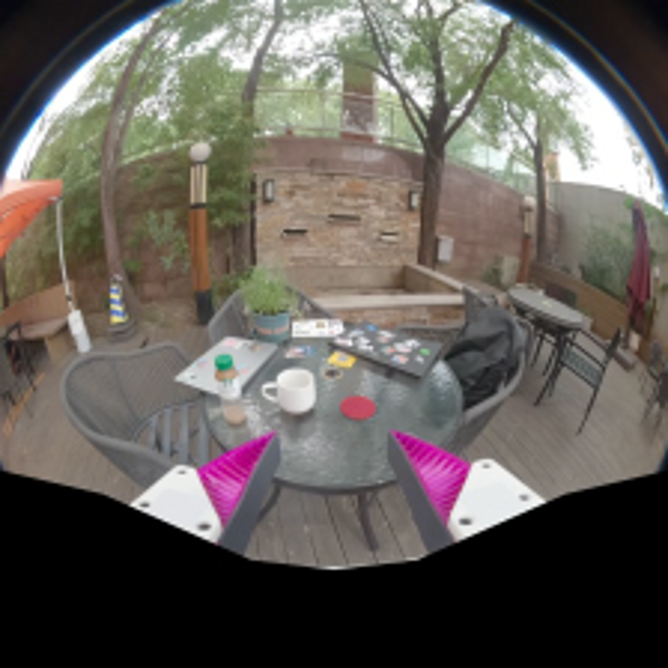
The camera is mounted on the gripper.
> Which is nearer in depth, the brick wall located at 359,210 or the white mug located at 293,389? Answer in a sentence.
The white mug is in front.
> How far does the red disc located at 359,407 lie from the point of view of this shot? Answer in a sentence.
I'd say 0.63 metres.
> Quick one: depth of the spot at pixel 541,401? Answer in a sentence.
It's roughly 1.60 metres from the lens.
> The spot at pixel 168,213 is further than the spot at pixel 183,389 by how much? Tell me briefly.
Around 1.06 metres deeper.
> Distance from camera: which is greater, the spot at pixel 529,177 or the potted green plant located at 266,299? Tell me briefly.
The spot at pixel 529,177, I'd say.
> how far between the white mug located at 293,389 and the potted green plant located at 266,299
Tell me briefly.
About 0.43 metres, straight-line.
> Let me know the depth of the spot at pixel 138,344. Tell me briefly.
Somewhere near 2.27 metres.
